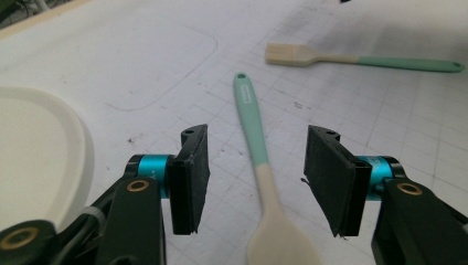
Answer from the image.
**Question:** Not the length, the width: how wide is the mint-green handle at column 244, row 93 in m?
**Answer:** 0.016 meters

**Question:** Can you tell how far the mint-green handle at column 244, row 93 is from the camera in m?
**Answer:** 0.219 meters

